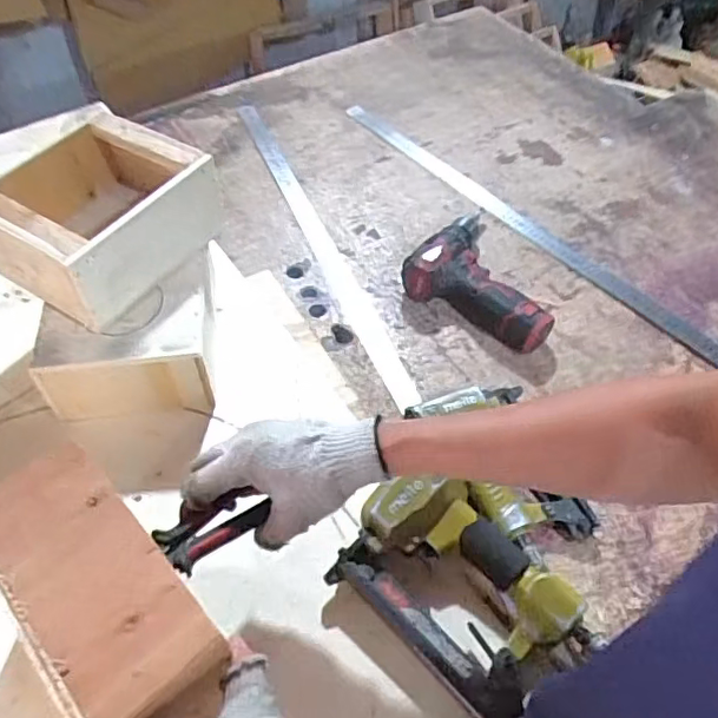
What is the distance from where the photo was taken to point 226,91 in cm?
112.4

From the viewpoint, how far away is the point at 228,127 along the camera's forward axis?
3.516 feet

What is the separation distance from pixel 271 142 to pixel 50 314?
0.51 meters

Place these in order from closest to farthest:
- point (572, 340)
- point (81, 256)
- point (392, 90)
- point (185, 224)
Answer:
point (81, 256) → point (185, 224) → point (572, 340) → point (392, 90)

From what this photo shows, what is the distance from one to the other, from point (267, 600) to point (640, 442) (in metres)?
0.35

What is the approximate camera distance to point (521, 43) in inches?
44.54

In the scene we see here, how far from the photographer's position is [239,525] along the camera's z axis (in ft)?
1.63

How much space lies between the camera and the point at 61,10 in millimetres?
1452

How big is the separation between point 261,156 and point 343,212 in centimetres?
18.9

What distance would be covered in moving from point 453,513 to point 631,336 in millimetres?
351

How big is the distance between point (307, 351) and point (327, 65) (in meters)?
0.64

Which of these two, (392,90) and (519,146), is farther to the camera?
(392,90)

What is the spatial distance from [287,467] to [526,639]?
0.828 feet

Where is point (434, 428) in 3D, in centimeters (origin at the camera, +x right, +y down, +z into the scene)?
(5.6, 5.1, 49.4)

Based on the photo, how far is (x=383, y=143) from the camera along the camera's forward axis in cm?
101.9

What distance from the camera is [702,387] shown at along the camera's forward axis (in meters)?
0.44

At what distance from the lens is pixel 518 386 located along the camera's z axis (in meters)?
0.74

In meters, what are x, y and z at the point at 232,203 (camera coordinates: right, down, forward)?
(-0.181, -0.224, 0.945)

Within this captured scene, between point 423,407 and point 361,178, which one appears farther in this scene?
point 361,178

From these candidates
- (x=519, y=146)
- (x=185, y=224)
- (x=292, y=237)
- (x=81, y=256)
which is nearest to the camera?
(x=81, y=256)

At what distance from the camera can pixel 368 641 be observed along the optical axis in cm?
57.3

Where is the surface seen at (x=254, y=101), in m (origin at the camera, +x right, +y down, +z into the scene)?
(-0.177, -0.434, 1.106)

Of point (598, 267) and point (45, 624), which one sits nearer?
point (45, 624)
